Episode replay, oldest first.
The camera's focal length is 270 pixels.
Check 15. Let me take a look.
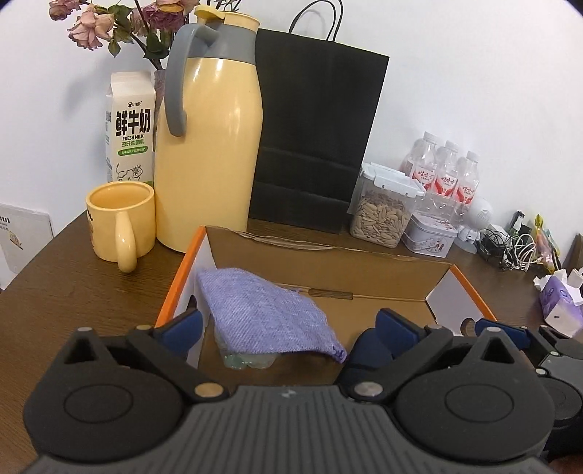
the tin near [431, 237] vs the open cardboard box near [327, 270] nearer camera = open cardboard box
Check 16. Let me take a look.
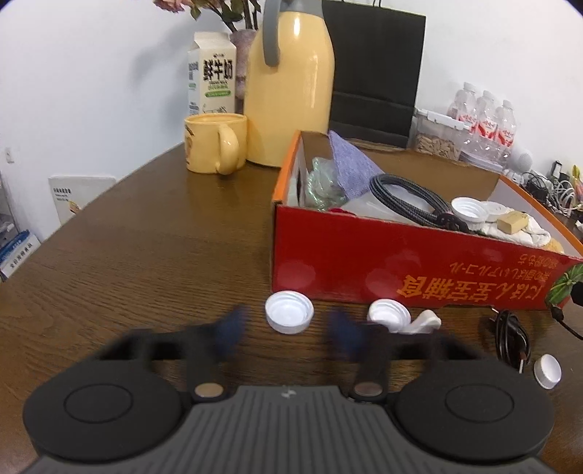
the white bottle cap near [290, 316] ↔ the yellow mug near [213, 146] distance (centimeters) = 28
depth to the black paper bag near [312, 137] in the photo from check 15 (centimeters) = 42
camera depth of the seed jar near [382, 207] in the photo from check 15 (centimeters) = 46
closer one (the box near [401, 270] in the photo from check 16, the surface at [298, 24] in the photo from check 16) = box near [401, 270] in the photo from check 16
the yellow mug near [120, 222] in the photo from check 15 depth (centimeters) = 26
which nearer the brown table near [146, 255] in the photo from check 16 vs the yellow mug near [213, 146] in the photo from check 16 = brown table
